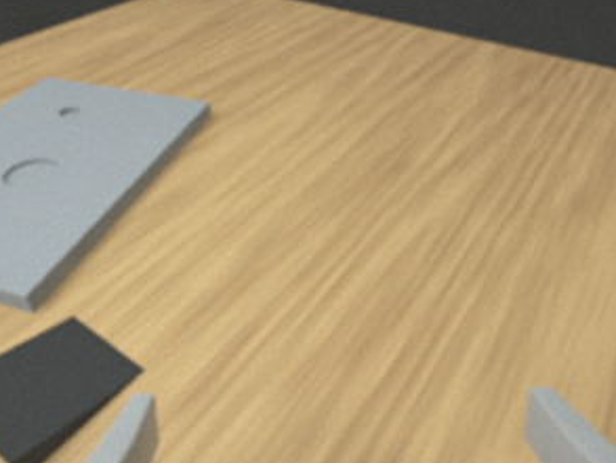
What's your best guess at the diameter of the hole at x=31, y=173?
0.035 m

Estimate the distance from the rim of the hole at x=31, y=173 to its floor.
0.003 m

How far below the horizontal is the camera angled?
41°

